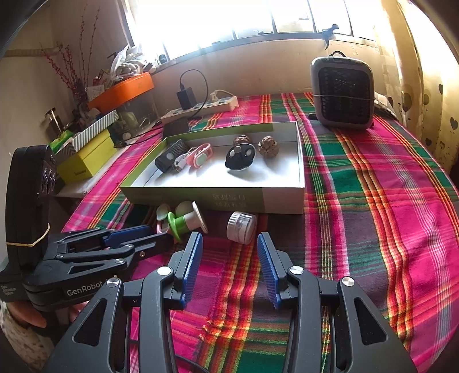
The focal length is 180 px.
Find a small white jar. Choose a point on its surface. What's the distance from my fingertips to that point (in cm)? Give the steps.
Where the fingertips would meet: at (229, 241), depth ≈ 12.9 cm
Small white jar: at (241, 227), depth ≈ 14.4 cm
Ahead = object depth - fingertip depth = 14.4 - 12.9 = 1.5 cm
Right of the fingertips ≈ 1.0 cm
Down from the fingertips ≈ -0.8 cm
Straight-line distance = sqrt(ahead^2 + right^2 + down^2) = sqrt(1.5^2 + 1.0^2 + (-0.8)^2) = 2.0 cm
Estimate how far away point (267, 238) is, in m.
0.107
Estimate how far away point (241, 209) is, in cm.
18.0
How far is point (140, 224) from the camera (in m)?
0.212
